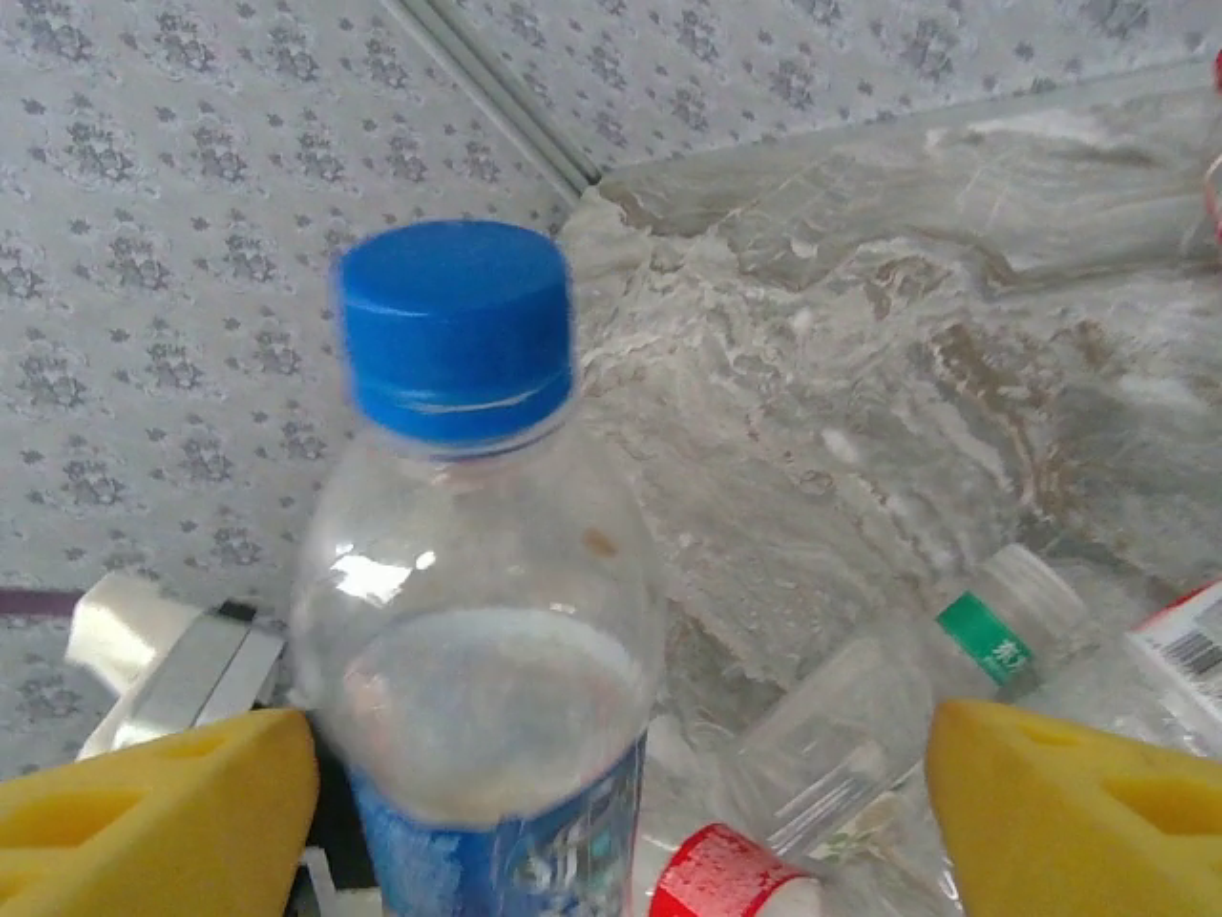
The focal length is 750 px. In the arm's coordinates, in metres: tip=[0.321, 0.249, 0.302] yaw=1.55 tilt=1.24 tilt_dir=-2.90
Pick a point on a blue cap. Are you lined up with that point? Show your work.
Blue cap: pixel (455, 310)
Spot straight below the gripper: below the picture
Error right in the picture ≈ 0.006 m
Error up in the picture ≈ 0.039 m
Picture right, in the arm's axes = (cos(yaw), sin(yaw)) = (cos(1.55), sin(1.55)) = (0.021, 1.000)
Picture up, in the arm's axes = (-sin(yaw), cos(yaw)) = (-1.000, 0.021)
Move = error right * picture right + error up * picture up = 0.006 * (0.021, 1.000) + 0.039 * (-1.000, 0.021) = (-0.039, 0.007) m
New position = tip + move = (0.321, 0.249) + (-0.039, 0.007) = (0.282, 0.256) m
Length of the move = sqrt((-0.039)^2 + 0.007^2) = 0.040 m
Lined up (within 0.02 m)? 0.040 >= 0.02, so no
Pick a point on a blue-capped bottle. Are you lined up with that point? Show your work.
Blue-capped bottle: pixel (482, 629)
Spot straight below the gripper: below the picture
Error right in the picture ≈ -0.024 m
Error up in the picture ≈ 0.022 m
Picture right, in the arm's axes = (cos(yaw), sin(yaw)) = (cos(1.55), sin(1.55)) = (0.021, 1.000)
Picture up, in the arm's axes = (-sin(yaw), cos(yaw)) = (-1.000, 0.021)
Move = error right * picture right + error up * picture up = -0.024 * (0.021, 1.000) + 0.022 * (-1.000, 0.021) = (-0.023, -0.024) m
New position = tip + move = (0.321, 0.249) + (-0.023, -0.024) = (0.298, 0.225) m
Length of the move = sqrt((-0.023)^2 + (-0.024)^2) = 0.033 m
Lined up (within 0.02 m)? 0.033 >= 0.02, so no
